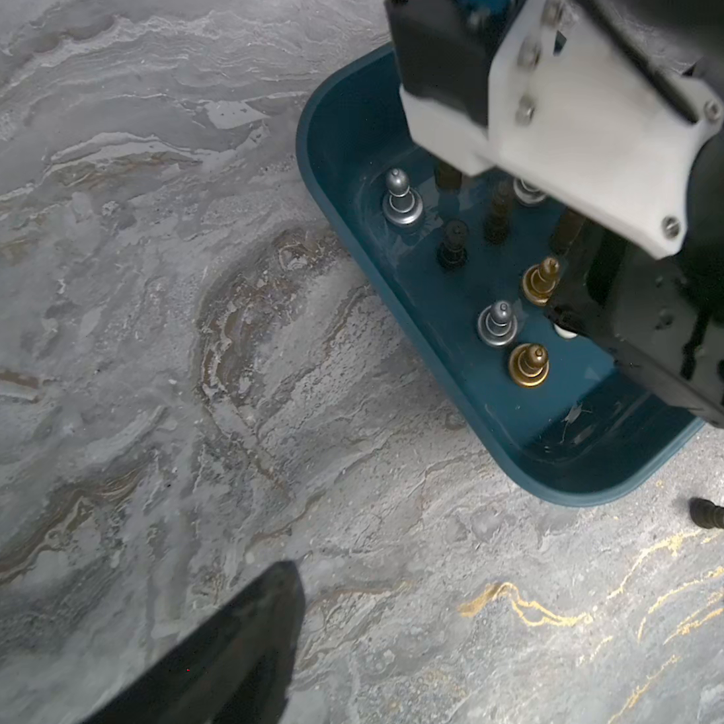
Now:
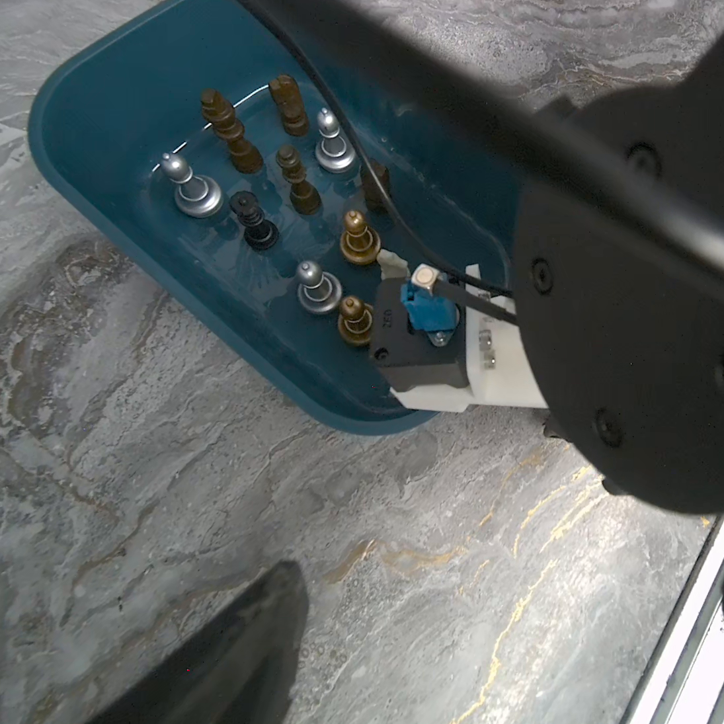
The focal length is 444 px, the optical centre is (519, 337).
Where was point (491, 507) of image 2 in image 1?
[622, 582]
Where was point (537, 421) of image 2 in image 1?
[682, 506]
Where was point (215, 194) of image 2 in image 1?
[418, 209]
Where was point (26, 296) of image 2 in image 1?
[244, 270]
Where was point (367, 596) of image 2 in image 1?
[493, 638]
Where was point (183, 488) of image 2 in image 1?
[347, 486]
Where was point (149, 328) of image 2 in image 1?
[340, 323]
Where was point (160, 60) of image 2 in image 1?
hidden
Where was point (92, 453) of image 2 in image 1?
[277, 431]
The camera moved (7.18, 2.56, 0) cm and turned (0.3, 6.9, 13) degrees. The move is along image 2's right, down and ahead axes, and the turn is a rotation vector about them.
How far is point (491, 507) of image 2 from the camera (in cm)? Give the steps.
In image 1: (622, 582)
Lens distortion: small, but non-square pixels can throw off triangulation
Estimated depth ≈ 25.6 cm
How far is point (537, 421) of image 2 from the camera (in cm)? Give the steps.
In image 1: (682, 506)
Lens distortion: small, but non-square pixels can throw off triangulation
Estimated depth ≈ 27.5 cm
